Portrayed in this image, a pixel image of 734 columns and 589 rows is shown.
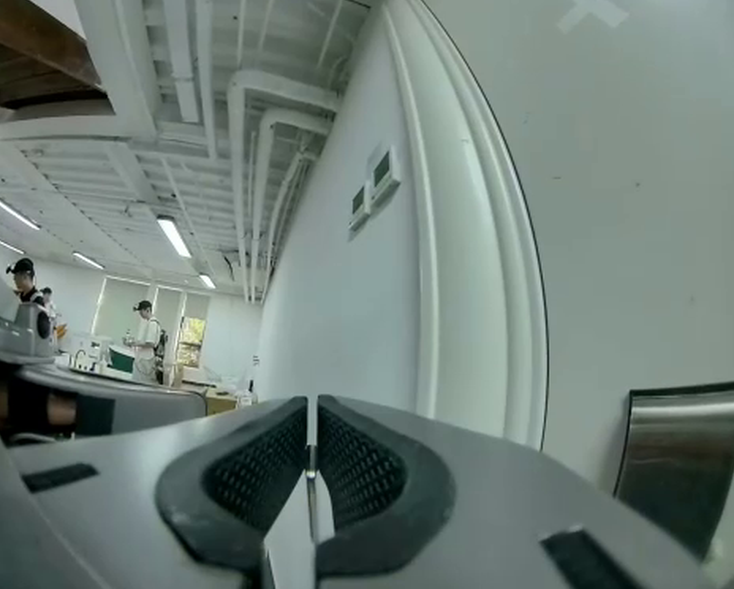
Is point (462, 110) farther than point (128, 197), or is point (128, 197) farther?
point (128, 197)

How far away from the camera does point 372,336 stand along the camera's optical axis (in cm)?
39.3

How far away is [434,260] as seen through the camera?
246mm

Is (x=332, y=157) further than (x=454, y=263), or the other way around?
(x=332, y=157)

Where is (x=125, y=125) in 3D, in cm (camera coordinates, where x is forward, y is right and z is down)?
(78.0, -142.0, -105.0)

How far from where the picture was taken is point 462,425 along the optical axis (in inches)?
7.44

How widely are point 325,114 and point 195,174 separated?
4.632 ft

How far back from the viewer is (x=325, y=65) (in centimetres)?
83.3

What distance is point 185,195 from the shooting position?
1.806m

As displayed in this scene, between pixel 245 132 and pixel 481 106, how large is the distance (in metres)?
1.307

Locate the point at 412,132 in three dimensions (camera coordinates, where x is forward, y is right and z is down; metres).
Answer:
(0.298, 0.072, -0.224)

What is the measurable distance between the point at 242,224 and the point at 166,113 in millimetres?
1130

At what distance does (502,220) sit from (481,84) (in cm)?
18.1

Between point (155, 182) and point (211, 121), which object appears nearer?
point (211, 121)

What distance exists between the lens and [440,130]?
0.260 m

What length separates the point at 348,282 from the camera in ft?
1.726

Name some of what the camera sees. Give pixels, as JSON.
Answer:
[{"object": "key", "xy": [310, 491]}]

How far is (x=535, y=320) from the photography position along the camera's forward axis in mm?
169
